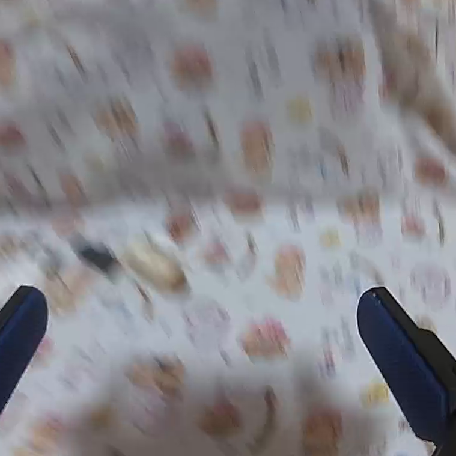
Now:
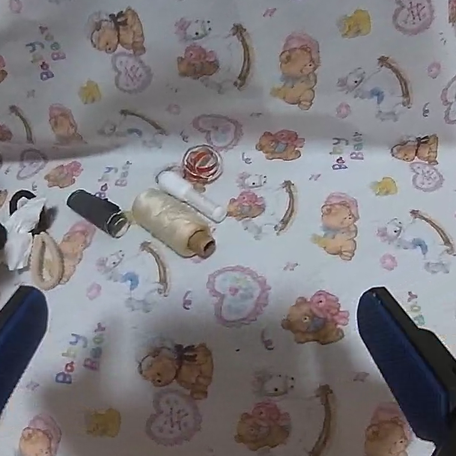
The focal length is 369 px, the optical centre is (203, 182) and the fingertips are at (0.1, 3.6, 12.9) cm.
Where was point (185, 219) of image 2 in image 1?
[166, 264]
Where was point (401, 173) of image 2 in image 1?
[345, 227]
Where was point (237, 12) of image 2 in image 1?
[206, 101]
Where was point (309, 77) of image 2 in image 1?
[265, 152]
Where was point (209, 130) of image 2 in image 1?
[187, 193]
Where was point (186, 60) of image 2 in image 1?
[167, 139]
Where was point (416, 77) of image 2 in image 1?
[354, 150]
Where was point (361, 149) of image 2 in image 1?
[311, 208]
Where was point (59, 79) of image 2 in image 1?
[68, 149]
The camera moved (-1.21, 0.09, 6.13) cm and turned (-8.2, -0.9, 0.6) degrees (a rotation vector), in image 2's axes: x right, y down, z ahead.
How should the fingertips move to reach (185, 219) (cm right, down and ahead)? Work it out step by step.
In image 1: (166, 264)
Lens distortion: too large to triangulate
Estimated depth ~ 20.1 cm
Right of the camera = (x - centre x) * depth / focal length = (185 - 203) * 20.1 / 369 = -1.0 cm
Down from the camera = (y - centre y) * depth / focal length = (219 - 182) * 20.1 / 369 = 2.0 cm
From the fingertips = (right, down, depth) - fingertips = (-1.0, 2.0, 20.1) - (0.1, 3.6, 12.9) = (-1.1, -1.6, 7.2) cm
Would the fingertips close on that exact spot? no
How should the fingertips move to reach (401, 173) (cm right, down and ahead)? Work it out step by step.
In image 1: (345, 227)
Lens distortion: too large to triangulate
Estimated depth ~ 22.3 cm
Right of the camera ~ 13.3 cm
Down from the camera ~ -0.6 cm
From the fingertips = (right, down, depth) - fingertips = (13.3, -0.6, 22.3) - (0.1, 3.6, 12.9) = (13.2, -4.2, 9.4) cm
Would the fingertips close on that exact spot? no
